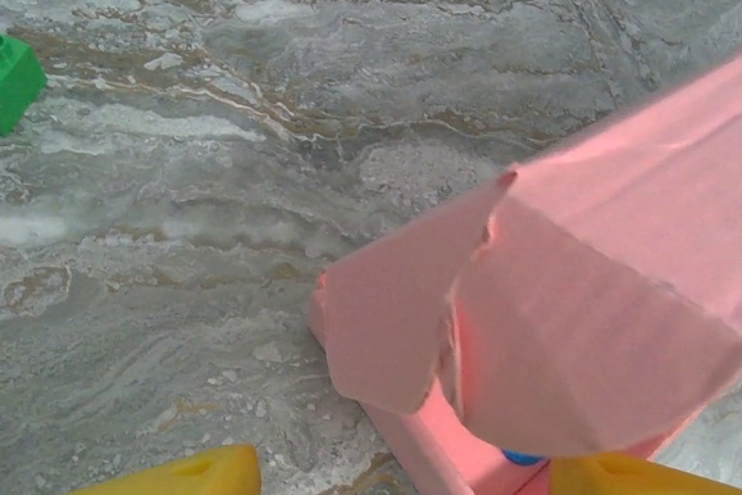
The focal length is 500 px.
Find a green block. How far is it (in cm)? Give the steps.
Location: (12, 77)
Endpoints: (13, 39), (13, 128)
Size in the image = 128 - 39 = 89 px
True size ≈ 3.3 cm
Depth = focal length × true size / size in the image = 500 × 3.3 / 89 = 18.5 cm
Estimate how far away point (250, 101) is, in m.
0.230
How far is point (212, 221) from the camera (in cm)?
20.5
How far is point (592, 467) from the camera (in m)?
0.077
